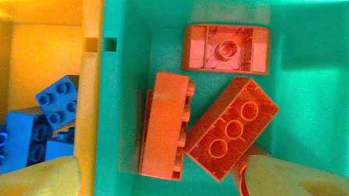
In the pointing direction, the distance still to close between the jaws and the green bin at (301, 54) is 6 centimetres.
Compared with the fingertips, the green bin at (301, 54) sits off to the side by 8 centimetres right.
